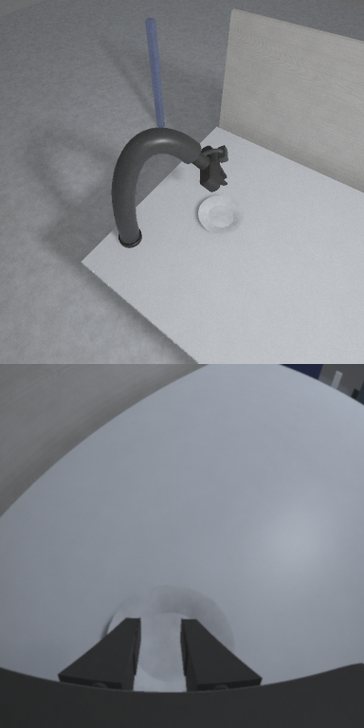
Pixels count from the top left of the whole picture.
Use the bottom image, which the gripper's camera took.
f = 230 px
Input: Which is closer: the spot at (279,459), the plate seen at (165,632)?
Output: The plate seen at (165,632)
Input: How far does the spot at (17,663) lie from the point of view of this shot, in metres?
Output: 0.286 metres
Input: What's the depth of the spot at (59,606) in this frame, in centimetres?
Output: 33.9 centimetres
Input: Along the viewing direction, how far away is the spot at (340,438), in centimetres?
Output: 61.3 centimetres
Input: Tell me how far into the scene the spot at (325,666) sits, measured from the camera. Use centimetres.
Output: 30.5 centimetres
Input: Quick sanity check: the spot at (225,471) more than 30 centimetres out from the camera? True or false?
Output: True
